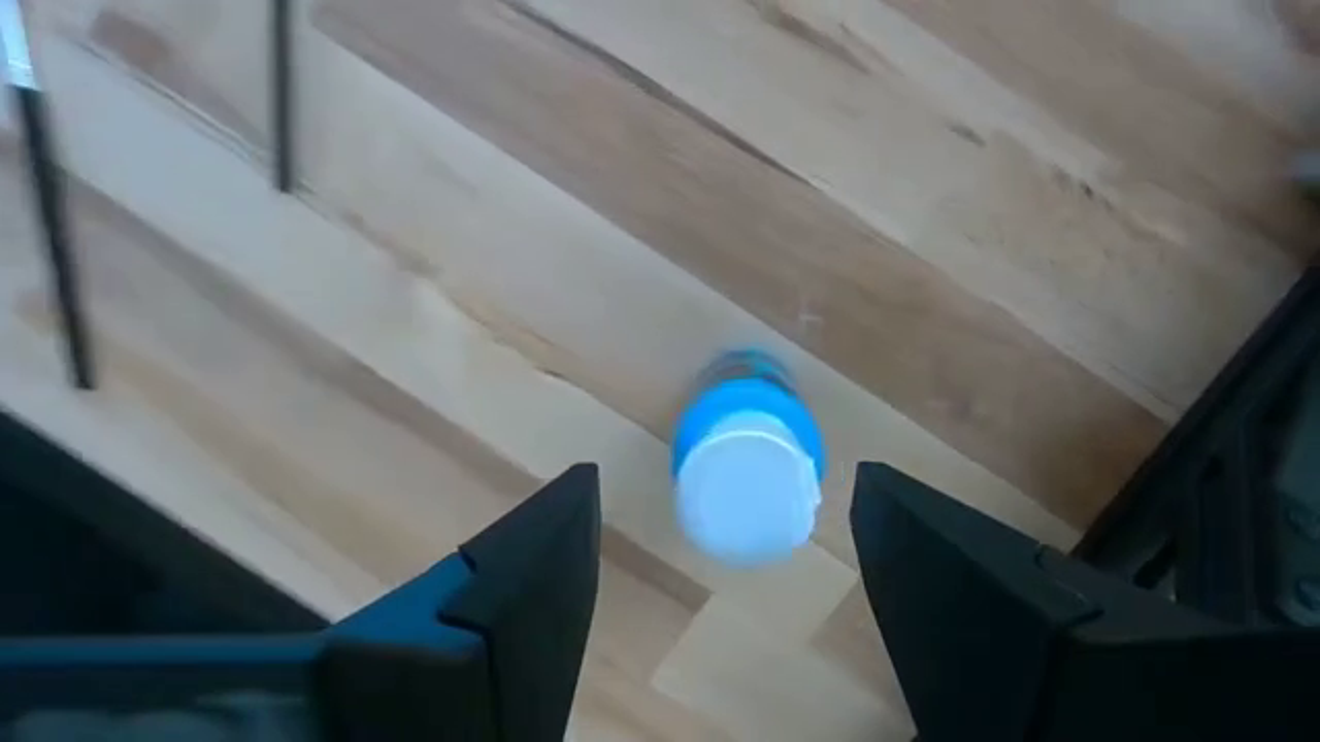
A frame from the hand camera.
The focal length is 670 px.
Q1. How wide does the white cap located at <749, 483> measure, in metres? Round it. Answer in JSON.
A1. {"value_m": 0.03}

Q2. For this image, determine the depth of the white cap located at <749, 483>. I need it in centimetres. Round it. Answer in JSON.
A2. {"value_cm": 12}

